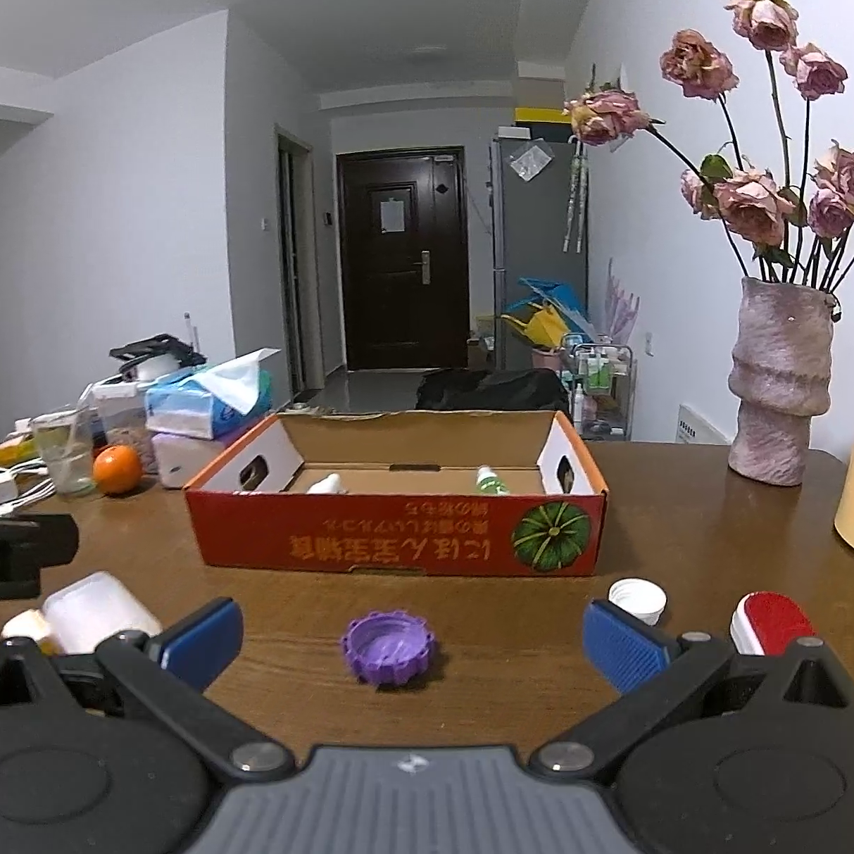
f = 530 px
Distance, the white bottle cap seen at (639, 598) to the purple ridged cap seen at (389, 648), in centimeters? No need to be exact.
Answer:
17 centimeters or so.
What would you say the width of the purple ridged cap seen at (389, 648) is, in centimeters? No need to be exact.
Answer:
roughly 5 centimeters
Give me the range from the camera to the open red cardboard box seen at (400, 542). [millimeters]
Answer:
About 390 millimeters.
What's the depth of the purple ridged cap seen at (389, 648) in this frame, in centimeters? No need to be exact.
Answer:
31 centimeters or so.
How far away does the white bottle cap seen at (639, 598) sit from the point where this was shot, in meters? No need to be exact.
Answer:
I'd say 0.33 meters.
